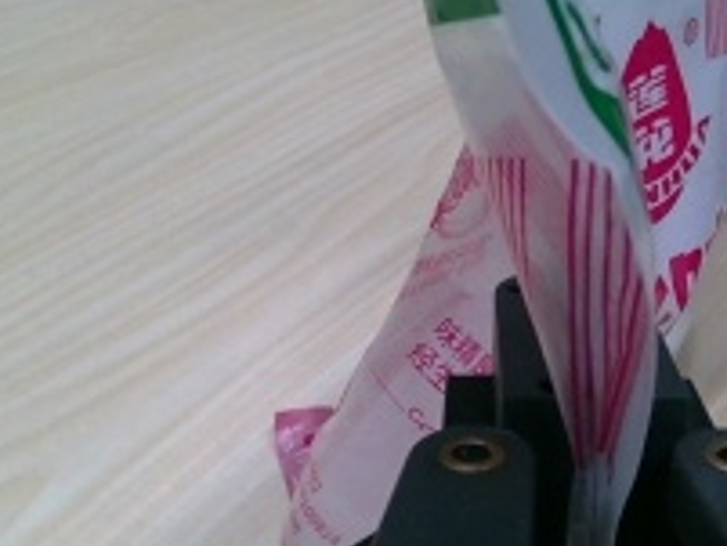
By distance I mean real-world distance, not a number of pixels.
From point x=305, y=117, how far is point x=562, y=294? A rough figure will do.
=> Measured point to point, point x=305, y=117 and point x=562, y=294 are 32 cm apart.
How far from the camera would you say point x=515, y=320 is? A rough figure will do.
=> Looking through the camera, point x=515, y=320 is about 10 cm away.
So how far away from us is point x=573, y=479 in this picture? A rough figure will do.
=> The z-distance from the camera to point x=573, y=479 is 8 cm.
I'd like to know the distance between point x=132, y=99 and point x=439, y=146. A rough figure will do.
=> Measured in 3D, the distance from point x=132, y=99 to point x=439, y=146 is 14 cm.
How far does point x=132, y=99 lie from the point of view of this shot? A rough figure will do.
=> Point x=132, y=99 is at a depth of 38 cm.
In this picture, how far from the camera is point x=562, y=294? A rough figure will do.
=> The z-distance from the camera to point x=562, y=294 is 7 cm.
